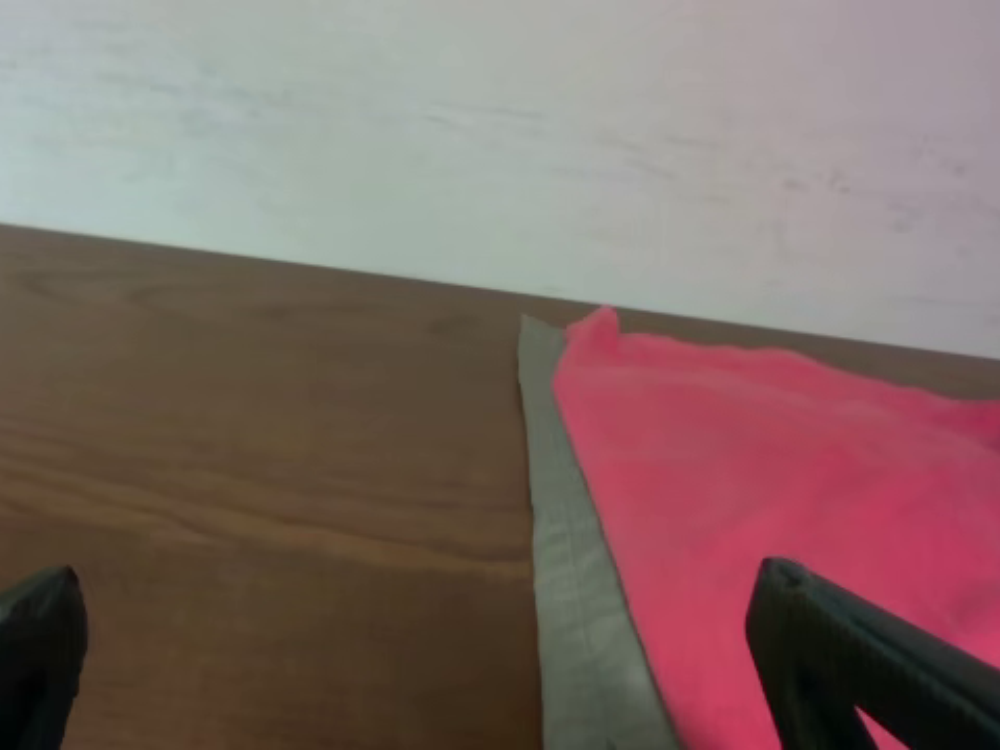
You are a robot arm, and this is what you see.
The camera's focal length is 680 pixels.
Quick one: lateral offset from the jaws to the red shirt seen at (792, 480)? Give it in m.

For the red shirt seen at (792, 480): 0.203 metres right.

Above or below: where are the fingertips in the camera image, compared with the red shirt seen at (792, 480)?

The fingertips appear below the red shirt seen at (792, 480) in the camera image.

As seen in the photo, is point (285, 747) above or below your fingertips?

In the photo, point (285, 747) is below the fingertips.

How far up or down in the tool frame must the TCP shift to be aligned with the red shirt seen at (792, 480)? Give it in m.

The up/down offset of the red shirt seen at (792, 480) from the tool axis, in the tool frame, is 0.130 metres down.

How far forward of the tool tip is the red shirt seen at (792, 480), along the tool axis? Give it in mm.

233 millimetres.

